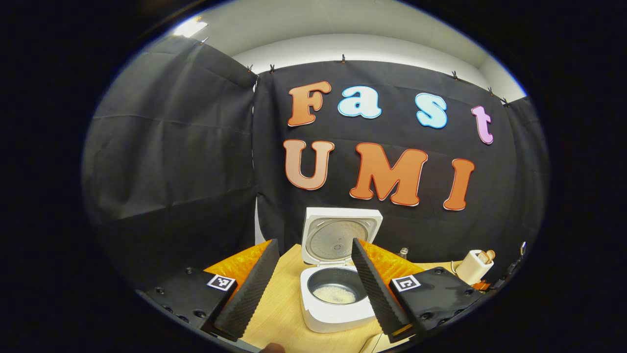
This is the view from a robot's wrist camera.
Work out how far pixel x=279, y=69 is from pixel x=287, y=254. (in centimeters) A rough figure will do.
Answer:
133 centimeters
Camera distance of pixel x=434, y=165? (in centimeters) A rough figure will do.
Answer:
57 centimeters
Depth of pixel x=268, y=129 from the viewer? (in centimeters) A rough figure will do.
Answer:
91 centimeters
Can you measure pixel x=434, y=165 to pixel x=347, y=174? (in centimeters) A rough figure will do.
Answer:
44 centimeters
